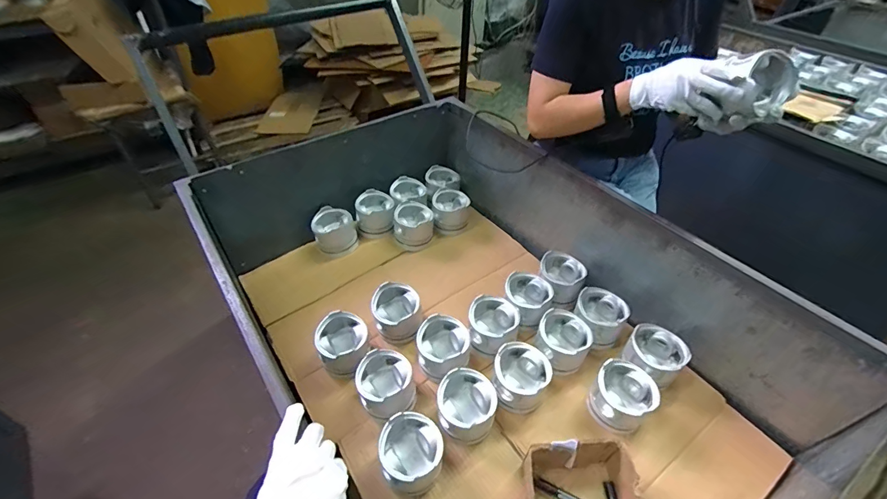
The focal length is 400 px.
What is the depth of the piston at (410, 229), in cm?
109.4
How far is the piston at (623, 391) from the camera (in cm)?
76.4
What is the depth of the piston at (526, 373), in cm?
77.4
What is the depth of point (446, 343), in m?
0.779
